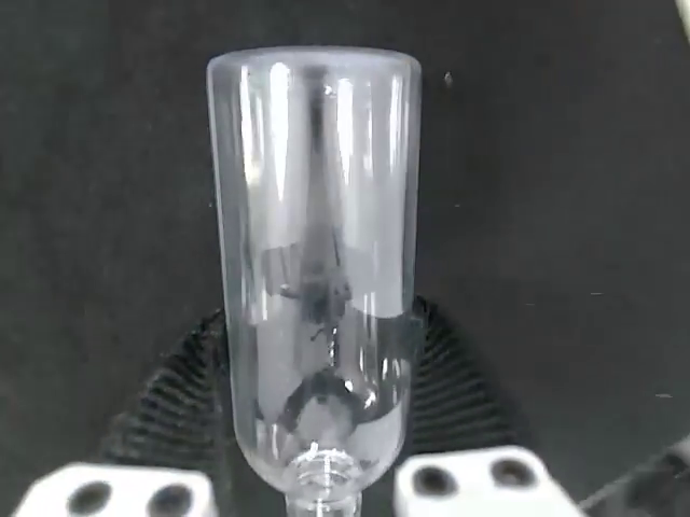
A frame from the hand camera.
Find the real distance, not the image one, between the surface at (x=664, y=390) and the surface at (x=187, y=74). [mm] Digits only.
171
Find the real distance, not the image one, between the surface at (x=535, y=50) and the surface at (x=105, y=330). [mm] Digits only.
135
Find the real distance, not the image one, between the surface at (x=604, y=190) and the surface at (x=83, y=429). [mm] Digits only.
164
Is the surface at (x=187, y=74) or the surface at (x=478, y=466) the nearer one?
surface at (x=478, y=466)
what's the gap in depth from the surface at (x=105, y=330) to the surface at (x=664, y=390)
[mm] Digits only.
22
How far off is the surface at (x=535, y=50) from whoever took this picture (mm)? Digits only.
123
